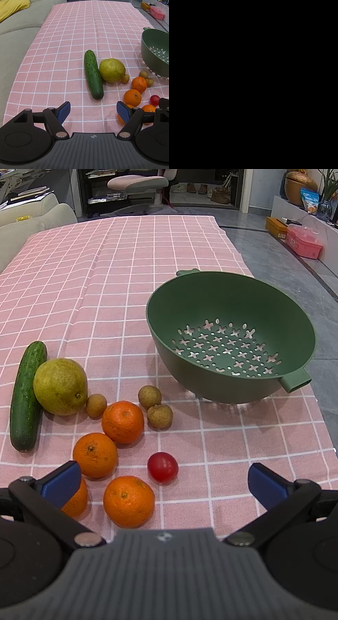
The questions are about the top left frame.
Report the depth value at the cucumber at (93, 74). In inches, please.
10.4
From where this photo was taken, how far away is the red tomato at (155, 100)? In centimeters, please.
24.0
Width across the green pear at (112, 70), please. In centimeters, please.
6.5
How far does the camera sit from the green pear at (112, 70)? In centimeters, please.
24.6
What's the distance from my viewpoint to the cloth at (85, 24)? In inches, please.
18.8
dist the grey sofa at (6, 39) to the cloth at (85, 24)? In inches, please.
19.1
